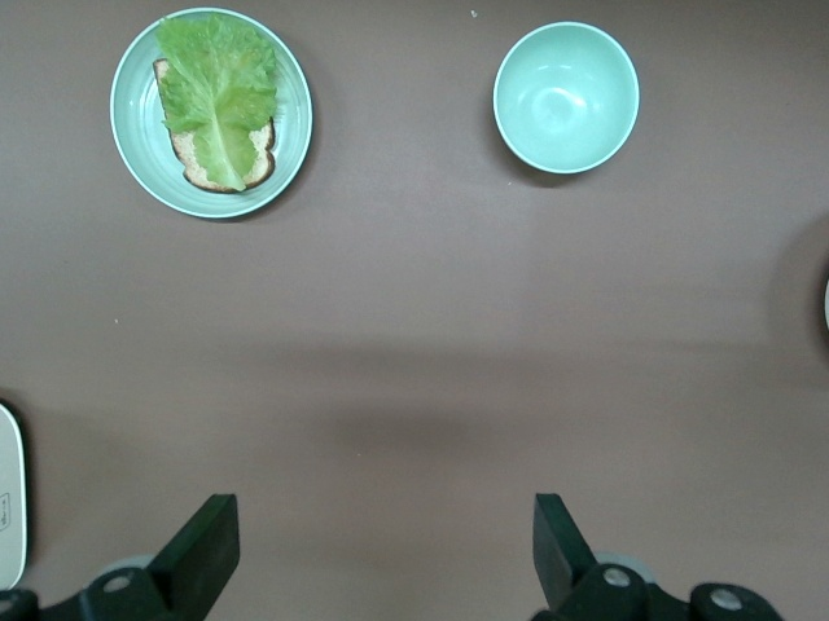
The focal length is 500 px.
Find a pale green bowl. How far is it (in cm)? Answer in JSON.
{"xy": [567, 96], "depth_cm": 49.7}
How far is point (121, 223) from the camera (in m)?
0.528
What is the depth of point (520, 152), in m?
0.483
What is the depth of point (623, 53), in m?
0.459
